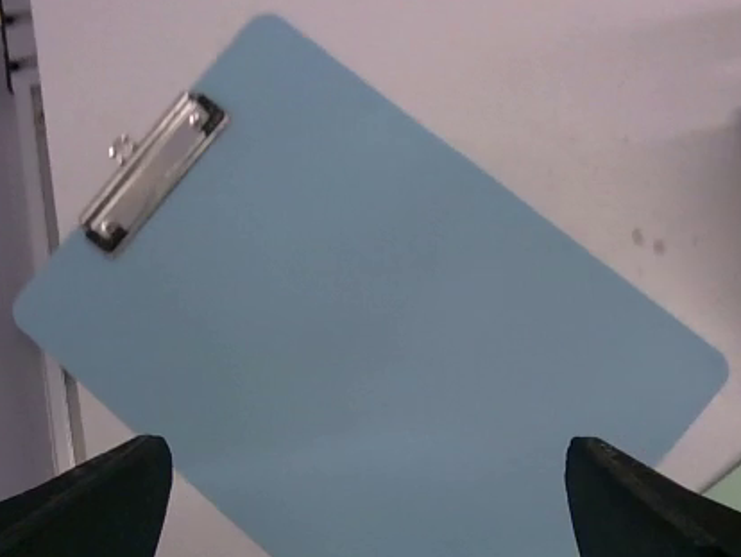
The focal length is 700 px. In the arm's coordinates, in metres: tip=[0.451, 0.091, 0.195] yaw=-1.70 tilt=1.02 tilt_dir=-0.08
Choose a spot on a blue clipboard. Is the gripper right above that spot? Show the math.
Blue clipboard: at (366, 348)
Where the gripper would land: (420, 462)
Offset right in the picture ≈ -0.026 m
Offset up in the picture ≈ 0.056 m
Picture right, in the arm's axes = (cos(yaw), sin(yaw)) = (cos(-1.70), sin(-1.70)) = (-0.129, -0.992)
Picture up, in the arm's axes = (-sin(yaw), cos(yaw)) = (0.992, -0.129)
Move = offset right × picture right + offset up × picture up = -0.026 × (-0.129, -0.992) + 0.056 × (0.992, -0.129) = (0.059, 0.019) m
Goal = tip + move = (0.451, 0.091) + (0.059, 0.019) = (0.510, 0.110) m
Distance to move = √(0.059² + 0.019²) = 0.062 m
Lined up (within 0.02 m)? 0.062 ≥ 0.02, so no
